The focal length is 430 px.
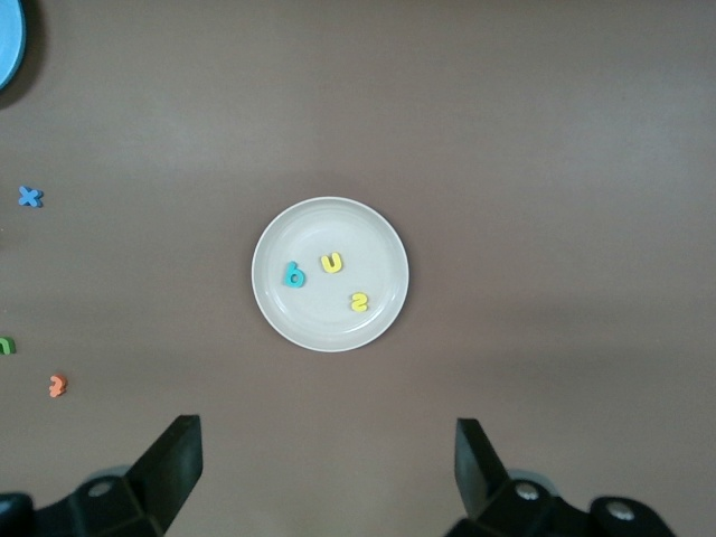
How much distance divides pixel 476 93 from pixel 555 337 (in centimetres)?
33.1

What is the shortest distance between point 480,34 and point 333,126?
20.9 centimetres

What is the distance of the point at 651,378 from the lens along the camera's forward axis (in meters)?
0.578

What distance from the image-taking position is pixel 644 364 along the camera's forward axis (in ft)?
1.888

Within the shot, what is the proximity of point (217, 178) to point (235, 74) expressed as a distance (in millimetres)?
130

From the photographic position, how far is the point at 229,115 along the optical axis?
0.543m

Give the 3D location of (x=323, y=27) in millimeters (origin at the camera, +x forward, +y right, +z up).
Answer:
(524, -45, 296)

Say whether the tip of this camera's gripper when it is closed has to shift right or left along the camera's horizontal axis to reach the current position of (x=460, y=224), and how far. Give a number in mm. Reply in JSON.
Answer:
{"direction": "right", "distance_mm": 138}

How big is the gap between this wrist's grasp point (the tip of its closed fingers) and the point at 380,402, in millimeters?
450

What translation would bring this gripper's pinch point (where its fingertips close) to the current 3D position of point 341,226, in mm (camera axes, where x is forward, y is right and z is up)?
(389, -13, 115)

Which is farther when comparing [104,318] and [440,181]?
[104,318]

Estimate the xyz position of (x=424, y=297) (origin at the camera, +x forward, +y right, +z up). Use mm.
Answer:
(571, 84, -35)

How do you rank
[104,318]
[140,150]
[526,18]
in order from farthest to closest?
[104,318] > [140,150] > [526,18]

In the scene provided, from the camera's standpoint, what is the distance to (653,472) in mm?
598

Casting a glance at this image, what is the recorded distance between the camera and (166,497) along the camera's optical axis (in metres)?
0.122

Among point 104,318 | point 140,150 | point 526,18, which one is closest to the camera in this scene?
point 526,18

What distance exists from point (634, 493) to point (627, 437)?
0.086 metres

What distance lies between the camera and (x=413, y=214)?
0.555 m

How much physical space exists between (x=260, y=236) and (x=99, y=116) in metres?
0.255

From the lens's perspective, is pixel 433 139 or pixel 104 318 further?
pixel 104 318

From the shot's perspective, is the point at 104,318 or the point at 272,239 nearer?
the point at 272,239

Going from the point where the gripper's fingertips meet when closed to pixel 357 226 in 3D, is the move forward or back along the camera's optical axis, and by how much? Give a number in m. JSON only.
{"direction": "forward", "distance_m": 0.388}

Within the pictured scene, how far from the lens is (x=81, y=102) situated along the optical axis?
0.547 meters

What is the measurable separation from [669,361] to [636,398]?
0.066m

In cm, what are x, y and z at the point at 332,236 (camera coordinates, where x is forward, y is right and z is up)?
(55.7, -3.6, 4.3)

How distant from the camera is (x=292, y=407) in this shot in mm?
602

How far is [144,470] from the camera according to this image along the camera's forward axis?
115 millimetres
